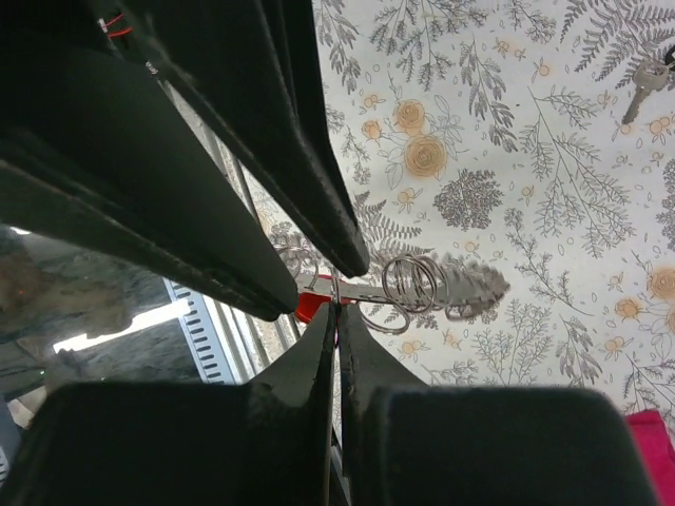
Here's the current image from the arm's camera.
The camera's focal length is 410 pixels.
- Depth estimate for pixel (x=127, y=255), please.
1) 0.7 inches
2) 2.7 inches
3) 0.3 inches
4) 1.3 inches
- 2
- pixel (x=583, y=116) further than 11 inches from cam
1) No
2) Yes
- 2
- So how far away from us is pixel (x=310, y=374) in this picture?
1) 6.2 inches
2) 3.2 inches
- 2
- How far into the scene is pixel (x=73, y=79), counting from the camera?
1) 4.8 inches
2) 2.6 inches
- 2
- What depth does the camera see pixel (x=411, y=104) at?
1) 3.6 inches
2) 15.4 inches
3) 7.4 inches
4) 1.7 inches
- 2
